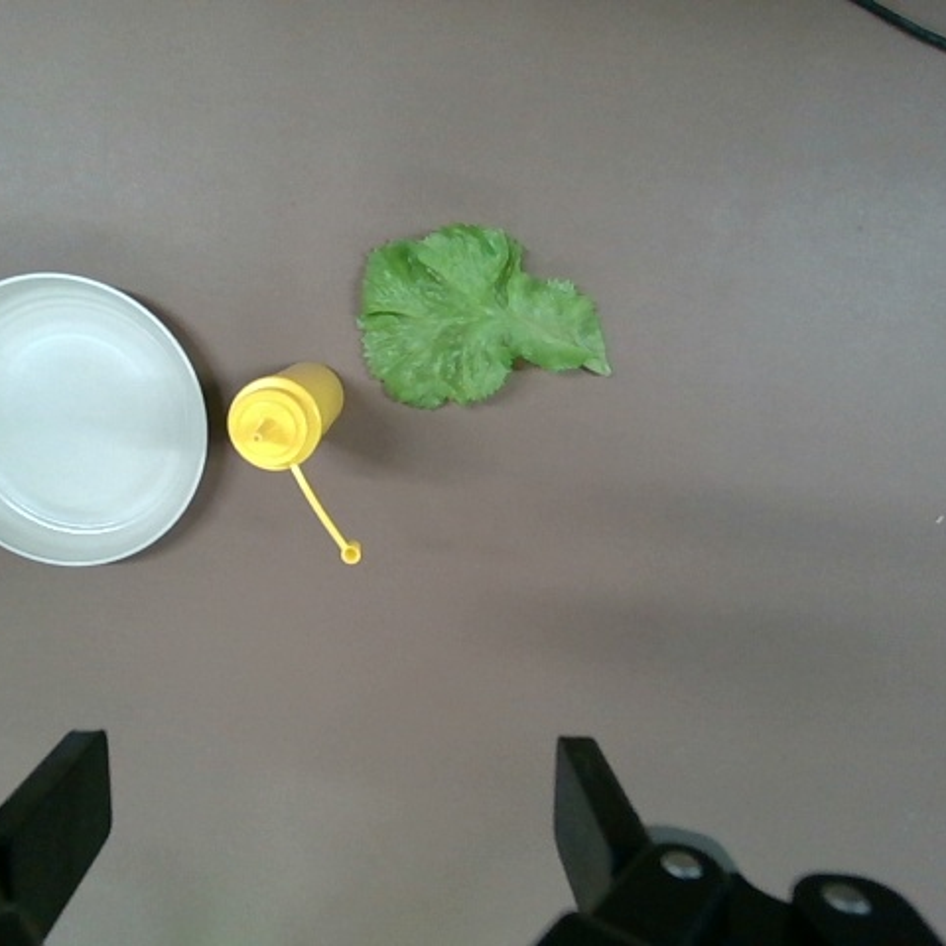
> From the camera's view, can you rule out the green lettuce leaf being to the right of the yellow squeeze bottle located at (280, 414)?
No
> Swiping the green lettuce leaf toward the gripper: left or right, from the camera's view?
Left
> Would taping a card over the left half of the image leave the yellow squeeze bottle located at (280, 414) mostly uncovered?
No
